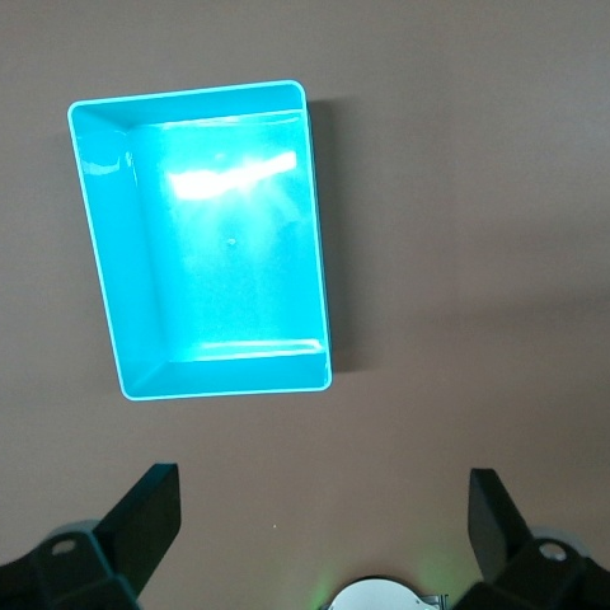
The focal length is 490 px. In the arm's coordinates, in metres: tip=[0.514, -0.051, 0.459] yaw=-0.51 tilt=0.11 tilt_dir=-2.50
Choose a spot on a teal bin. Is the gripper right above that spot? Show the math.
Teal bin: pixel (186, 94)
Spot straight below the gripper: (364, 290)
Error right in the picture ≈ -0.170 m
Error up in the picture ≈ 0.213 m
Picture right, in the arm's axes = (cos(yaw), sin(yaw)) = (cos(-0.51), sin(-0.51)) = (0.873, -0.488)
Picture up, in the arm's axes = (-sin(yaw), cos(yaw)) = (0.488, 0.873)
Move = error right * picture right + error up * picture up = -0.170 * (0.873, -0.488) + 0.213 * (0.488, 0.873) = (-0.044, 0.269) m
Target = tip + move = (0.514, -0.051) + (-0.044, 0.269) = (0.470, 0.218) m
Distance to move = sqrt((-0.044)^2 + 0.269^2) = 0.273 m
Lined up (within 0.02 m)? 0.273 >= 0.02, so no
